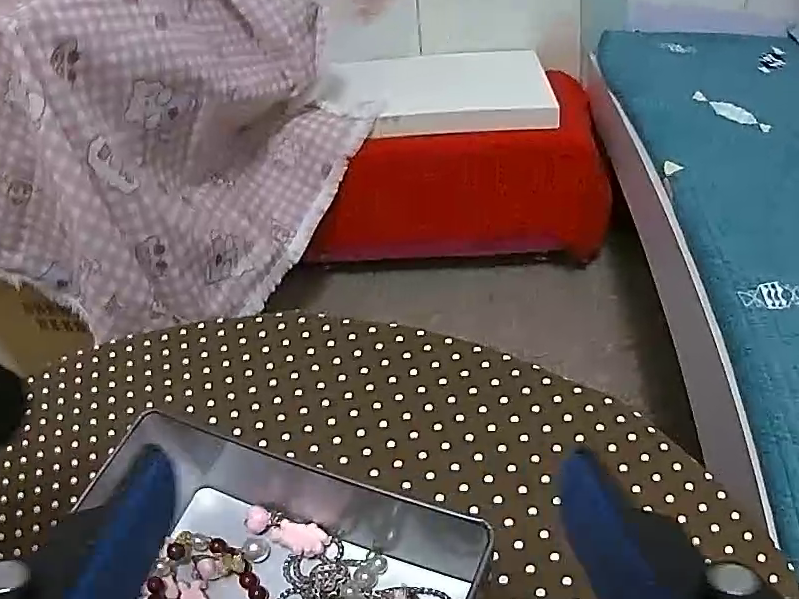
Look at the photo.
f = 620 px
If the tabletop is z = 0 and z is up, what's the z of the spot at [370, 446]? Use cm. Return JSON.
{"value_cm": 0.0}
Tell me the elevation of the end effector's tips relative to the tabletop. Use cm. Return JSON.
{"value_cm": 13.1}
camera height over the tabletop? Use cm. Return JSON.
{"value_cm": 24.6}
